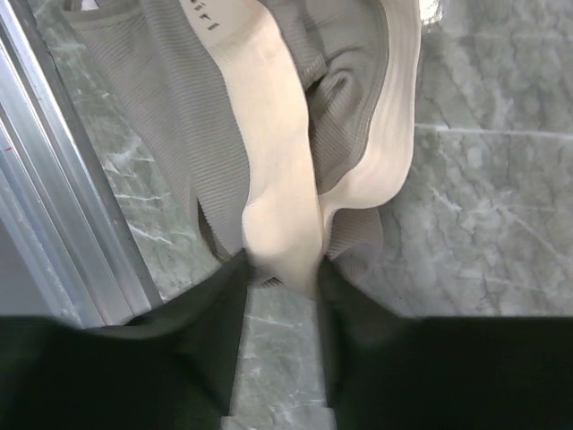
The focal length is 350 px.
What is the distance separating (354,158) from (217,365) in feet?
0.313

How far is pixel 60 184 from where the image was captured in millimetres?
229

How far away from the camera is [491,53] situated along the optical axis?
0.151 m

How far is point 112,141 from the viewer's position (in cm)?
20.9

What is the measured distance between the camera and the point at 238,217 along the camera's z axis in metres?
0.165

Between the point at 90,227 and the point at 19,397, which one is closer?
the point at 19,397

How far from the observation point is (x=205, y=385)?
7.8 cm

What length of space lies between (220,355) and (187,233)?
134 mm

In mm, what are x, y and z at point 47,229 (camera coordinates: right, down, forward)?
(-172, 11, 243)

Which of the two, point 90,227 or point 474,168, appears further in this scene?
point 90,227

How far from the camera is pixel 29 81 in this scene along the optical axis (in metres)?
0.210

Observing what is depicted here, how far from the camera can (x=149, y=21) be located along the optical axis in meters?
0.163

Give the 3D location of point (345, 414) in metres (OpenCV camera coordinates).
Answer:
(0.011, 0.041, 0.072)

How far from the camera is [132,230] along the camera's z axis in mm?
227

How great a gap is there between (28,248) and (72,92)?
12.3 centimetres

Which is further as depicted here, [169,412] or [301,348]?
[301,348]

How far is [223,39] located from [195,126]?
0.130ft

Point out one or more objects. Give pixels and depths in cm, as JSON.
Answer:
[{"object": "beige waistband", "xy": [277, 179], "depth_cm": 14.5}]
